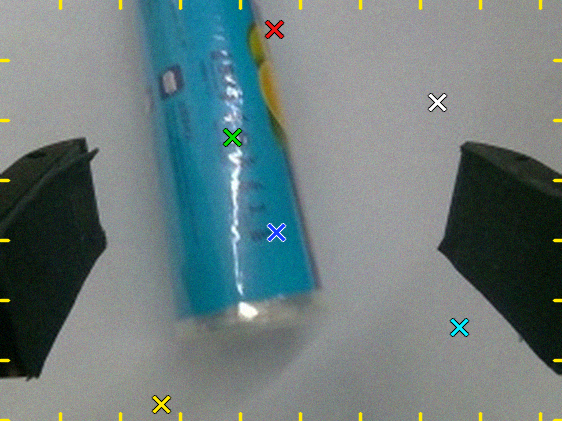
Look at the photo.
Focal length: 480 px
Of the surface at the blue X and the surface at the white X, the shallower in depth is the surface at the blue X.
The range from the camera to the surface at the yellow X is 0.20 metres.
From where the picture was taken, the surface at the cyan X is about 0.23 metres away.
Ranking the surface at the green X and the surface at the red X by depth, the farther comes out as the surface at the red X.
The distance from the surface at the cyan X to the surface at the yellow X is 0.14 metres.
